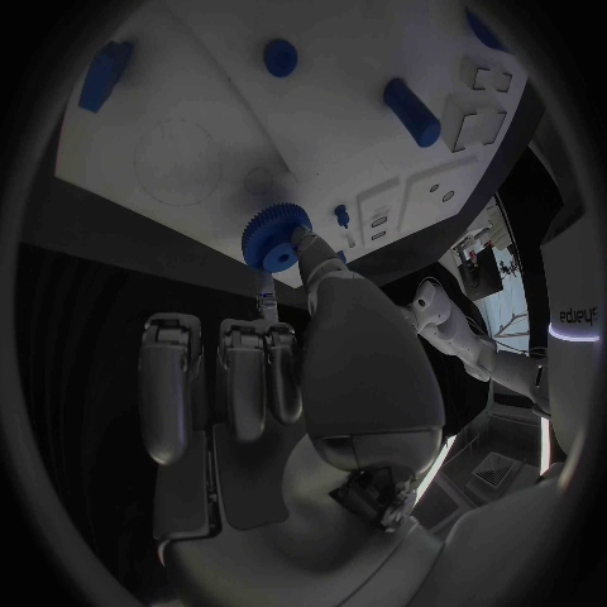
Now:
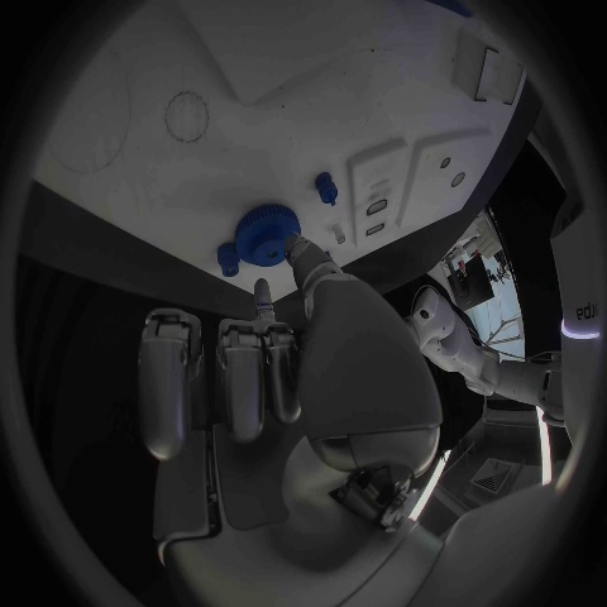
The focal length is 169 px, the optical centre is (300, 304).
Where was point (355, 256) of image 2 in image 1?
[363, 253]
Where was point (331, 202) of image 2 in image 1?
[345, 226]
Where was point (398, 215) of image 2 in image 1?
[398, 224]
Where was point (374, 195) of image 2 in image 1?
[377, 215]
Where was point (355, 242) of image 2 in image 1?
[363, 244]
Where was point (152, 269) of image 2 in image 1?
[209, 266]
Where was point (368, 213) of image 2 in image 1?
[372, 226]
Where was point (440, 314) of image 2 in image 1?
[436, 303]
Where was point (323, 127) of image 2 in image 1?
[341, 180]
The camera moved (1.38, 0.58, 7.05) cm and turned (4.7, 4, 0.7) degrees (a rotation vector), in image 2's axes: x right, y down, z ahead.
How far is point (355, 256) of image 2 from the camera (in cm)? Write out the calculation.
Same point in image 1: (363, 253)
Lens distortion: too large to triangulate
Depth ≈ 26.2 cm
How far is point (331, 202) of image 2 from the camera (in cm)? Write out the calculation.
Same point in image 1: (345, 226)
Lens distortion: too large to triangulate
Depth ≈ 12.0 cm
